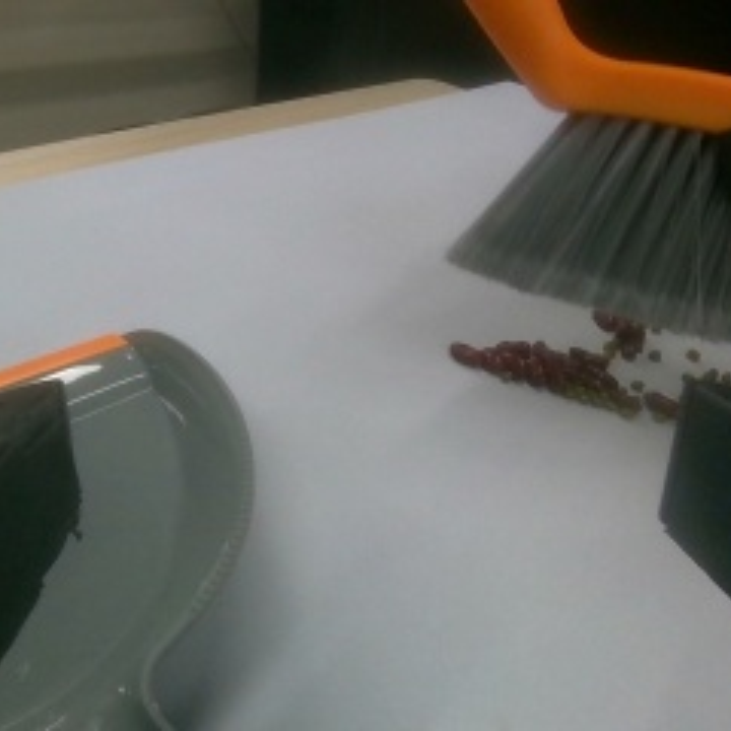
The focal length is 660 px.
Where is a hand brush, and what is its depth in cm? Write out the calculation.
Pixel: (616, 229)
Opposite edges: (632, 316), (699, 72)
Span in the image = √((699 − 632)² + (316 − 72)²) = 253 px
Physical span ≈ 7.6 cm
Depth = focal length × physical span / span in the image = 660 × 7.6 / 253 = 19.8 cm
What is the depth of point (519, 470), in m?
0.23
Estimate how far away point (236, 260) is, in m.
0.34
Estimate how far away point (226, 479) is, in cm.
19.2
